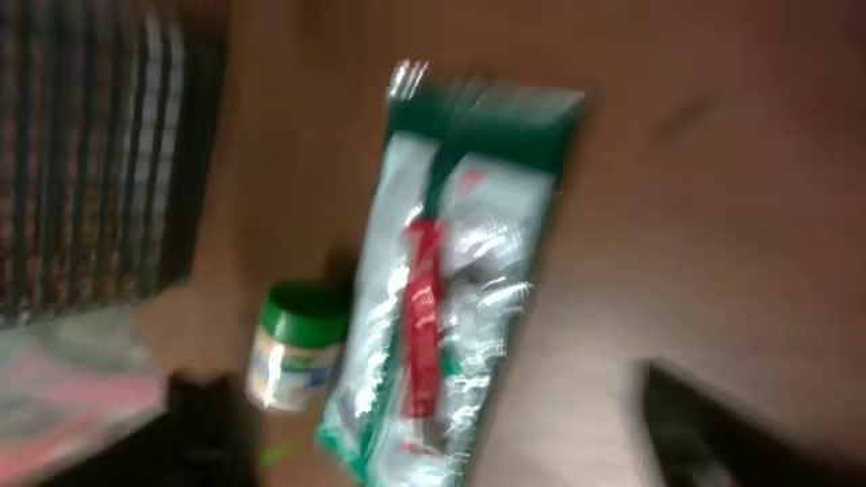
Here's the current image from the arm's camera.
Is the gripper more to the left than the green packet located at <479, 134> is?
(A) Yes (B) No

(A)

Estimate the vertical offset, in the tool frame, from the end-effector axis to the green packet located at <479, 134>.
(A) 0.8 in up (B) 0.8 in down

(A)

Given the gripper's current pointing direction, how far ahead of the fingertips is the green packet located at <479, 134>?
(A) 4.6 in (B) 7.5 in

(B)

